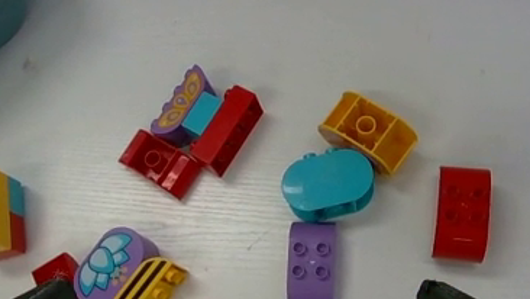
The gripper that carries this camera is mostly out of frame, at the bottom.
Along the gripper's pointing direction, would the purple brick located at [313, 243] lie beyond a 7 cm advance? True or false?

true

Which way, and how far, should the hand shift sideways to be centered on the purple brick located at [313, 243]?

right: 47 mm

